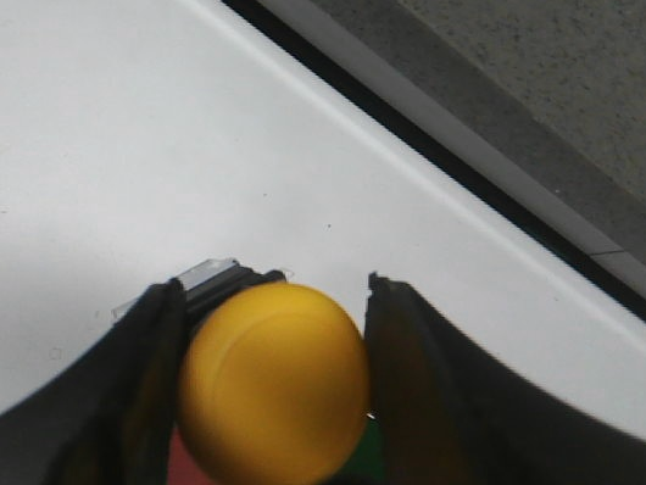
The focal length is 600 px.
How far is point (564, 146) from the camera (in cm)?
30.8
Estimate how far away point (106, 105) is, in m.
0.319
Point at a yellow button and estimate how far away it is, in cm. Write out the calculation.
Position in the image: (274, 389)
Edge pixels: (179, 392), (368, 392)
Size in the image = 368 - 179 = 189 px
Actual size ~ 3.5 cm
Distance = focal length * actual size / size in the image = 600 * 3.5 / 189 = 11.1 cm
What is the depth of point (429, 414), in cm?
8.7
